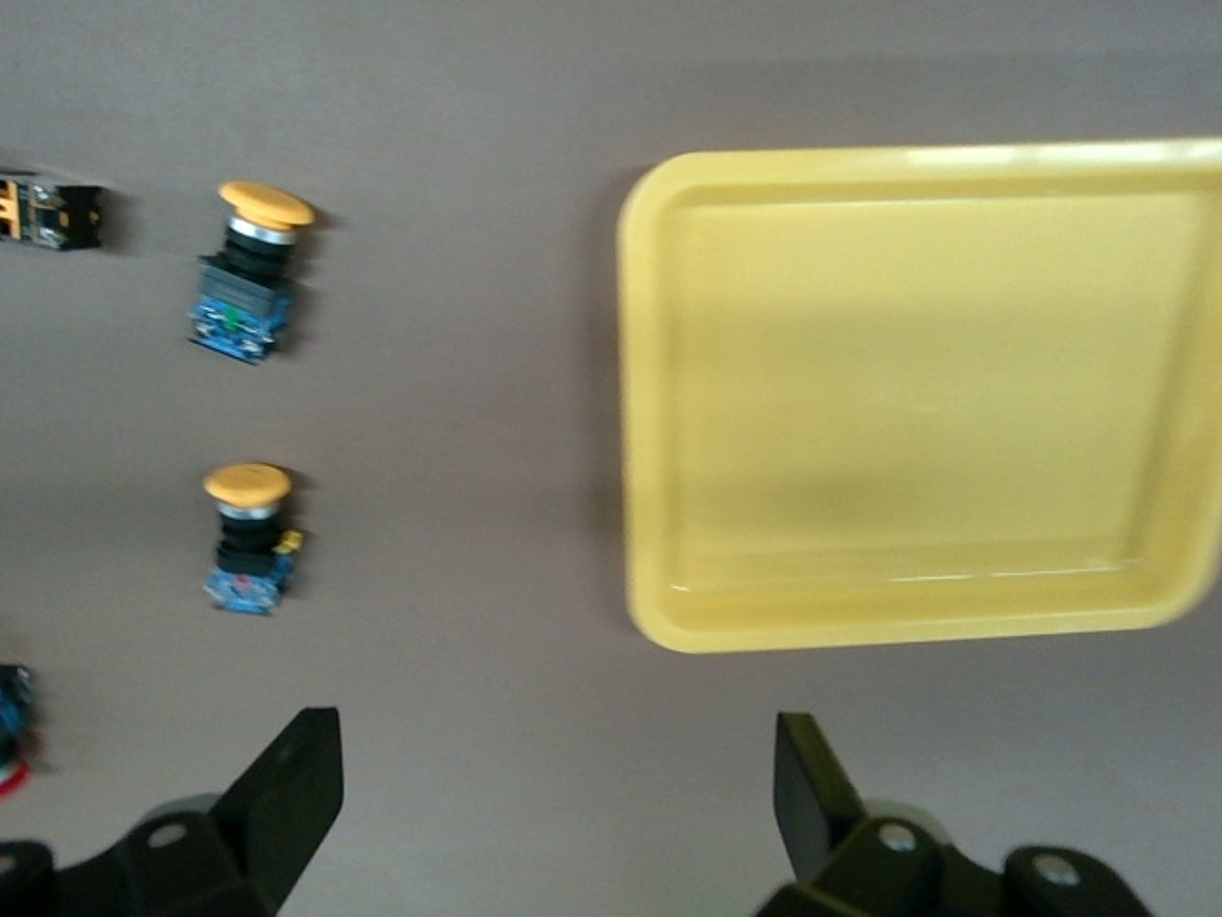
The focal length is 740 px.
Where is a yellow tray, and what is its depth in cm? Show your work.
Position in the image: (652, 383)
Opposite edges: (917, 148), (931, 641)
Size in the image = √((931 − 917)² + (641 − 148)²) = 493 px
True size ≈ 26.6 cm
Distance from the camera = focal length × true size / size in the image = 740 × 26.6 / 493 = 39.9 cm
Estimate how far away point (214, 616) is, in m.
0.43
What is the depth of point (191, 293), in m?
0.37
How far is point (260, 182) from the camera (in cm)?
35.5
